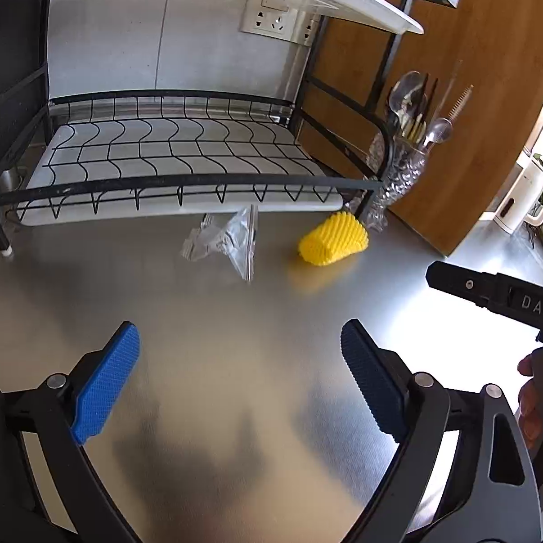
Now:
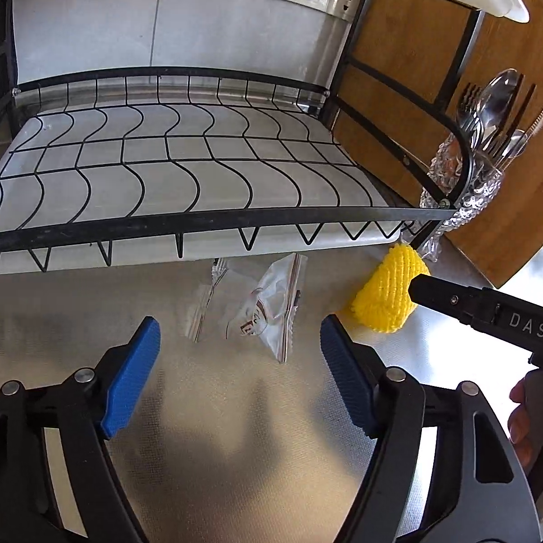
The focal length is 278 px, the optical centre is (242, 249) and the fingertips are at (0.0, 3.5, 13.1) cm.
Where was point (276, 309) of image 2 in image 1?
[240, 240]
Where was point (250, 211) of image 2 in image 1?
[220, 175]
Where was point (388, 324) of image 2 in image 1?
[323, 259]
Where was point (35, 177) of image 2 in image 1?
[78, 165]
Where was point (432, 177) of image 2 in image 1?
[367, 162]
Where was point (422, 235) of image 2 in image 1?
[361, 205]
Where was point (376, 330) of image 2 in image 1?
[315, 265]
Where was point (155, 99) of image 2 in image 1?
[160, 115]
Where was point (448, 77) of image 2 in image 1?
[375, 84]
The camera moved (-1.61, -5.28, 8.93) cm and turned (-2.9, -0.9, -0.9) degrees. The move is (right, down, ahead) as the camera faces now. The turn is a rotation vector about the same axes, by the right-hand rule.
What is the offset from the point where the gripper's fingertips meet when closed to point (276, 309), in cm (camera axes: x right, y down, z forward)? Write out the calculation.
Match in image 1: (240, 240)
Lens distortion: small
Corrected for the turn = (240, 240) rotated by (2.9, 0.9, 0.9) degrees = (245, 226)
Disparity in y = 226 − 309 = -83 px
Pixels from centre = 226 − 249 = -23 px
Depth = (focal length × move down − pixels from centre × move ahead) ÷ disparity = (278 × (-5.28) − (-23) × 8.93) ÷ (-83) = (-1467.84 − (-205.39)) ÷ (-83) = -1262.45 ÷ (-83) = 15.2 cm
Right of the camera = (x − centre x) × depth ÷ focal length = (276 − 242) × 15.2 ÷ 278 = 1.9 cm
Down from the camera = (y − centre y) × depth ÷ focal length = (309 − 249) × 15.2 ÷ 278 = 3.3 cm
Offset = (right, down, depth) − fingertips = (1.9, 3.3, 15.2) − (0.0, 3.5, 13.1) = (1.9, -0.2, 2.1) cm
Between the fingers? no
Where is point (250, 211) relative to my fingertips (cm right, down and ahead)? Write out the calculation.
Match in image 1: (220, 175)
Lens distortion: small
Corrected for the turn = (220, 175) rotated by (2.9, 0.9, 0.9) degrees = (225, 159)
Disparity in y = 159 − 211 = -52 px
Pixels from centre = 159 − 249 = -90 px
Depth = (focal length × move down − pixels from centre × move ahead) ÷ disparity = (278 × (-5.28) − (-90) × 8.93) ÷ (-52) = (-1467.84 − (-803.7)) ÷ (-52) = -664.14 ÷ (-52) = 12.8 cm
Right of the camera = (x − centre x) × depth ÷ focal length = (250 − 242) × 12.8 ÷ 278 = 0.4 cm
Down from the camera = (y − centre y) × depth ÷ focal length = (211 − 249) × 12.8 ÷ 278 = -1.7 cm
Offset = (right, down, depth) − fingertips = (0.4, -1.7, 12.8) − (0.0, 3.5, 13.1) = (0.4, -5.2, -0.3) cm
Between the fingers? no
